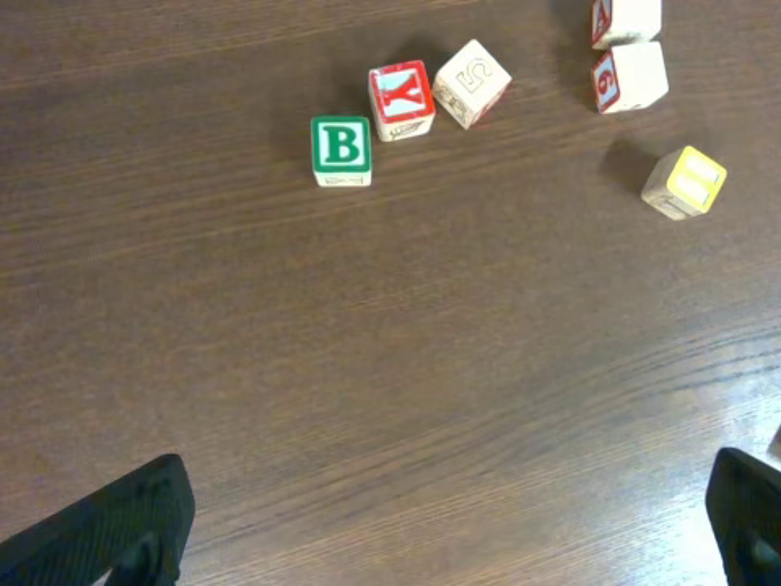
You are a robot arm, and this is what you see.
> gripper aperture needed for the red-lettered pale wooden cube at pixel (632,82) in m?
0.039 m
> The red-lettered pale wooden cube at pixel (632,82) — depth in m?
0.303 m
